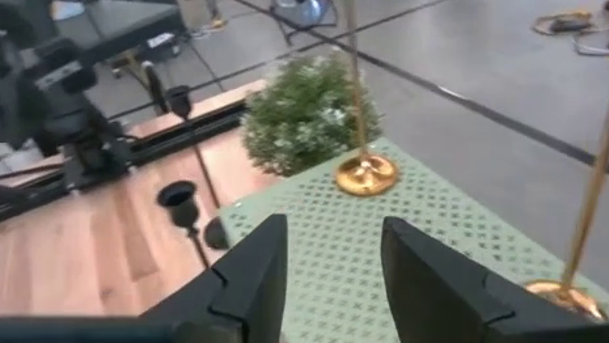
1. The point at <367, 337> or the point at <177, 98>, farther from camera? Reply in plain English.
Comparing how far the point at <367, 337> and the point at <177, 98> are from the camera, the farther is the point at <177, 98>.
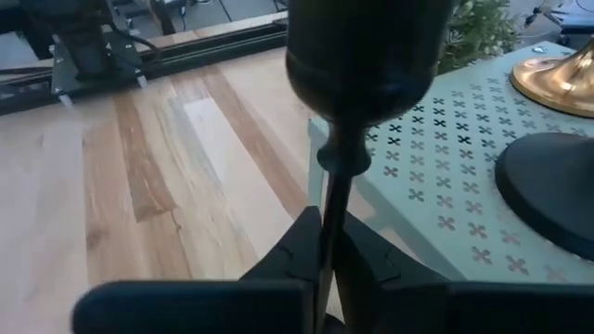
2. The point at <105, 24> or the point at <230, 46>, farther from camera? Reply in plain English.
Comparing how far the point at <105, 24> and the point at <230, 46> are from the camera, the farther is the point at <230, 46>.
